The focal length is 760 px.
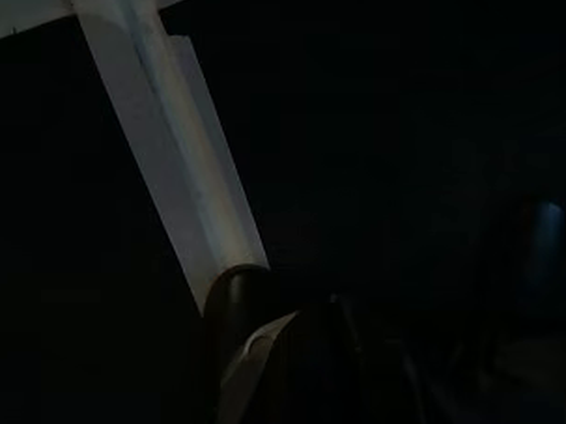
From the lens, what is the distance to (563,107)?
0.700m

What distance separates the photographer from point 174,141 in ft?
2.144

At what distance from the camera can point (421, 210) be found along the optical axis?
0.695 metres

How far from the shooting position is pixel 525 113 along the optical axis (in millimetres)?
696

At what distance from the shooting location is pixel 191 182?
66.0 centimetres

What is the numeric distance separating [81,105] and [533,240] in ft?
1.398

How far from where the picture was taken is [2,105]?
630mm

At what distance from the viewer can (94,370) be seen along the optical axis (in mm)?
667

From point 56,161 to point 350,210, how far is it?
0.258 metres

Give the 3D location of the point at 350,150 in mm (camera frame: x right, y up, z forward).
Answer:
(59, 54, 677)

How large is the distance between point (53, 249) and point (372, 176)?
0.287 metres

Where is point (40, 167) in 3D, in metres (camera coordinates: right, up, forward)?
(-0.205, 0.037, 0.638)

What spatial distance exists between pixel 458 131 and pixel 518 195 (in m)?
0.085

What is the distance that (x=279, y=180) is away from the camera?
0.672m

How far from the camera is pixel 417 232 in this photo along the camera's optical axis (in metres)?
0.697

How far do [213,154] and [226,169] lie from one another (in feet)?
0.057

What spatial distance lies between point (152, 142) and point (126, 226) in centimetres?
7.6

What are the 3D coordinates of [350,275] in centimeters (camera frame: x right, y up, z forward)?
(6.1, -5.9, 69.4)
